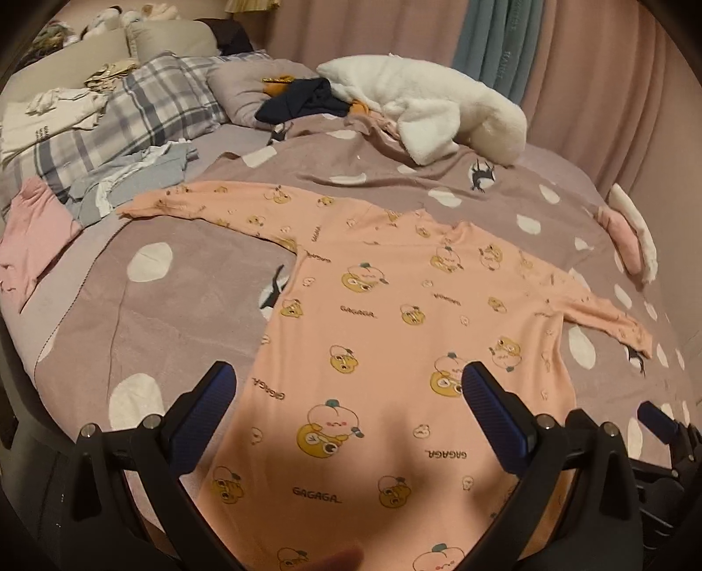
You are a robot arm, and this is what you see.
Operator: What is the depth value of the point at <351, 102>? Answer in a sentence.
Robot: The camera is separated from the point at <351, 102> by 55.6 centimetres.
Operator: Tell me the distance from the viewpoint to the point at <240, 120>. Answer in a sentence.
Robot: The photo places the point at <240, 120> at a depth of 61.5 centimetres.
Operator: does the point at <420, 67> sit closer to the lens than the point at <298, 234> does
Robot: no
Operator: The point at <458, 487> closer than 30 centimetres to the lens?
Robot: yes
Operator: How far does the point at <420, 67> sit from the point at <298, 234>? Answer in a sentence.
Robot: The point at <298, 234> and the point at <420, 67> sit about 53.4 centimetres from each other.
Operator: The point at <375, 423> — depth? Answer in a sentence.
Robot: From the viewpoint of this photo, the point at <375, 423> is 17.1 centimetres away.
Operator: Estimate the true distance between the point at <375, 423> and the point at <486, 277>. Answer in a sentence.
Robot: The vector from the point at <375, 423> to the point at <486, 277> has a length of 22.8 centimetres.
